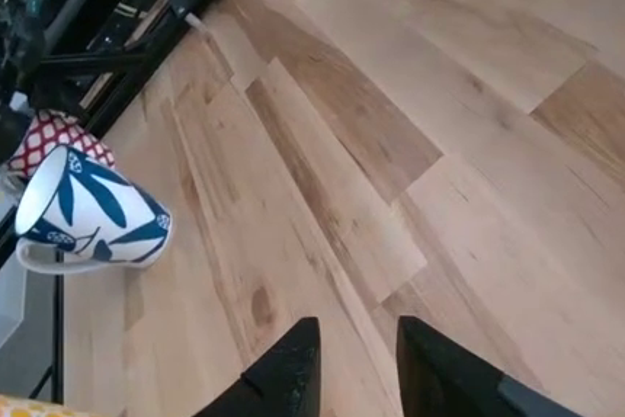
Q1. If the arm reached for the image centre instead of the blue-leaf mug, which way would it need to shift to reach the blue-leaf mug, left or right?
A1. Left

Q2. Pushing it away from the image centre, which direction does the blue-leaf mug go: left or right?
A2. Left

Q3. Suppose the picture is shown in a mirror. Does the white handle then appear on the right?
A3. Yes

